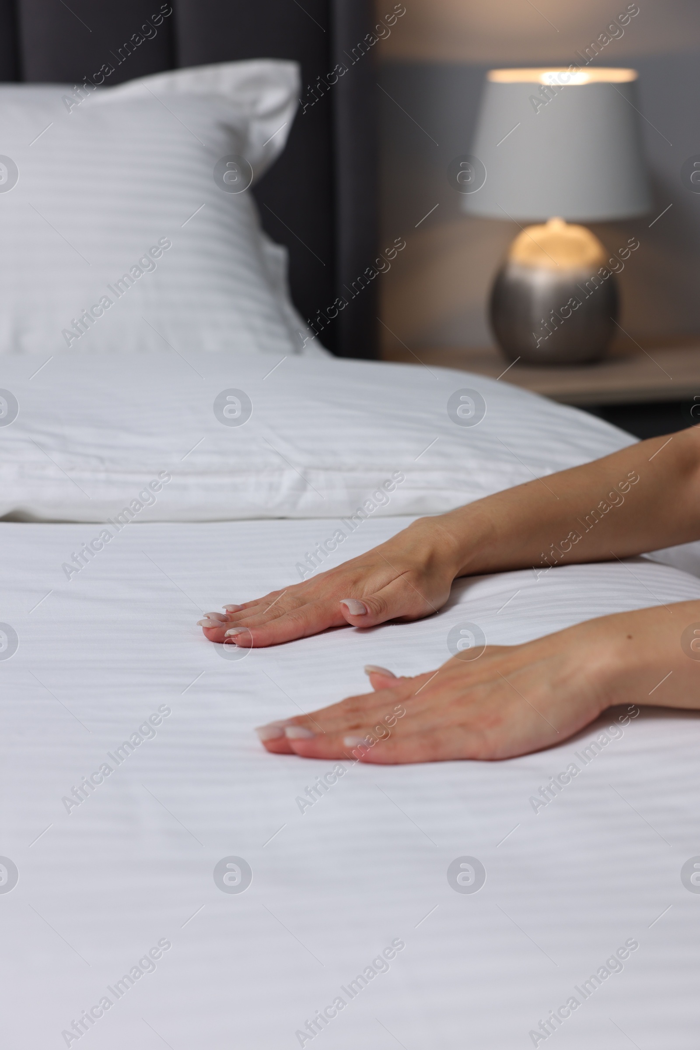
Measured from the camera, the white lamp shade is 1.98 metres away.
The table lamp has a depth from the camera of 1.99 metres.
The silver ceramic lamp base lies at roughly 2.04 metres from the camera.
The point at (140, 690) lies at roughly 1.06 metres from the camera.
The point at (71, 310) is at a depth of 1.54 metres.
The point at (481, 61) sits 2.22 metres from the camera.
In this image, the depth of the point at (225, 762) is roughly 1.00 metres.
